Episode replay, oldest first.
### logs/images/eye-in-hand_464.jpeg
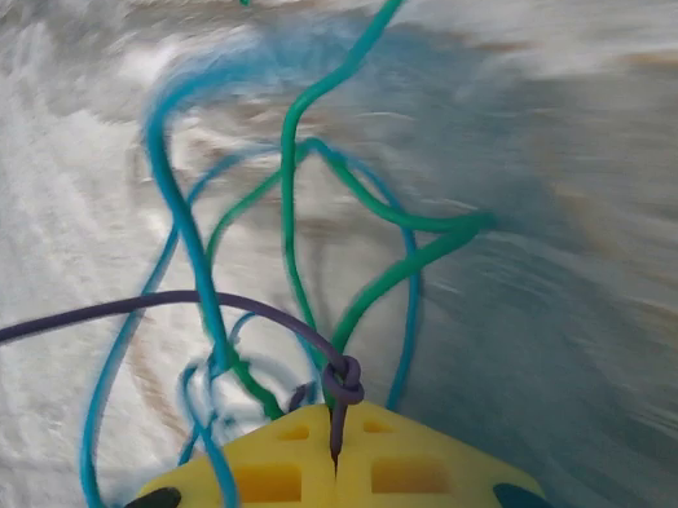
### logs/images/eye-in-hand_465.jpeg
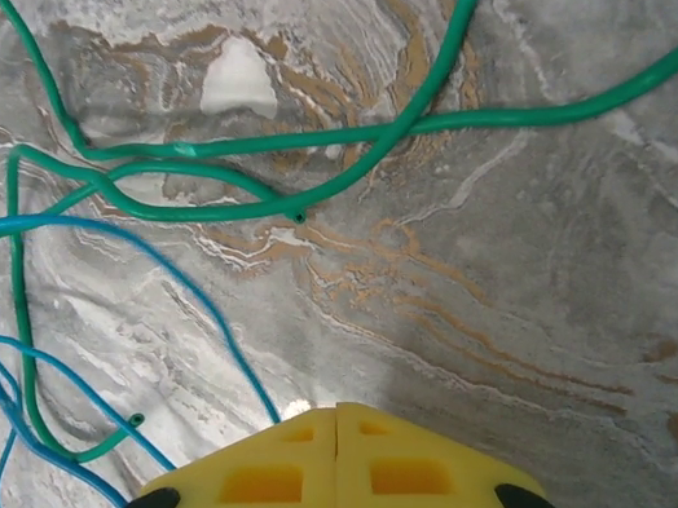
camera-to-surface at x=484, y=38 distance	9cm
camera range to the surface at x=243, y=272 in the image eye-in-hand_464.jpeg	14cm
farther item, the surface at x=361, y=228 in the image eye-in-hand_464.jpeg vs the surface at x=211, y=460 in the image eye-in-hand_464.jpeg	the surface at x=361, y=228 in the image eye-in-hand_464.jpeg
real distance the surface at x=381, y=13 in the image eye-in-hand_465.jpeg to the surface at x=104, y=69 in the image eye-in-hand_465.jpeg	8cm
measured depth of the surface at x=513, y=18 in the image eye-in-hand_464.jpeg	10cm
